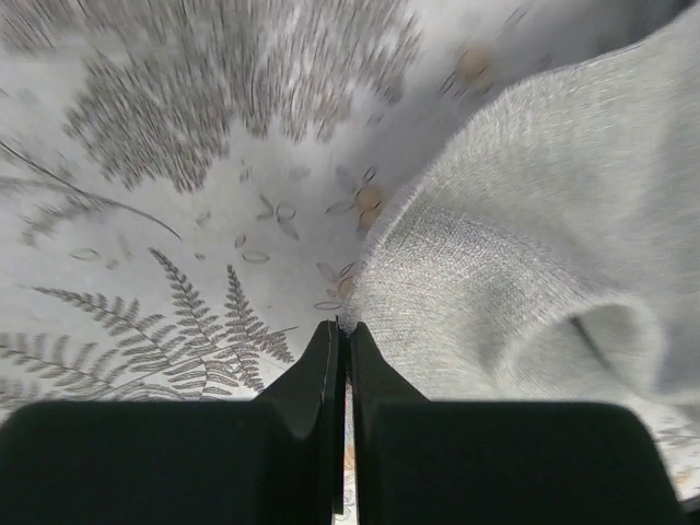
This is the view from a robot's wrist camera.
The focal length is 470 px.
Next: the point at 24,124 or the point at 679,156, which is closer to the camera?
The point at 24,124 is nearer.
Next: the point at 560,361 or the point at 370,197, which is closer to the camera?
The point at 370,197 is nearer.
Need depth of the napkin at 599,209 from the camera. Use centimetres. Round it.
The depth is 19 centimeters.
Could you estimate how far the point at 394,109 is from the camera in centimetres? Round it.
17 centimeters.
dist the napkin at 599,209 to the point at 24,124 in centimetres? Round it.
roughly 21 centimeters
